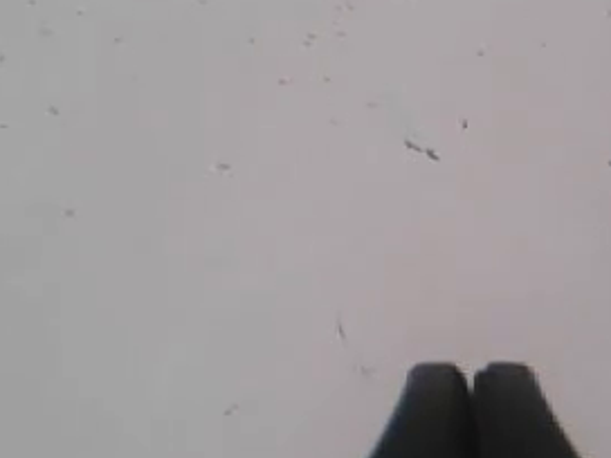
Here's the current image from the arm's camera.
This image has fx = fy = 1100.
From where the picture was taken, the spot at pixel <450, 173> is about 33 cm away.
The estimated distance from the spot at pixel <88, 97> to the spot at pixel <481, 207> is 14 cm.
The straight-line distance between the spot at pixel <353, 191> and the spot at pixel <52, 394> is 10 cm.
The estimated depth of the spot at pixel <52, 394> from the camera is 31 cm.
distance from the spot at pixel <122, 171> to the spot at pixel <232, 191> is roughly 4 cm
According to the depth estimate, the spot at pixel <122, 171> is 36 cm from the camera.
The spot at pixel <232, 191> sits 34 cm from the camera.
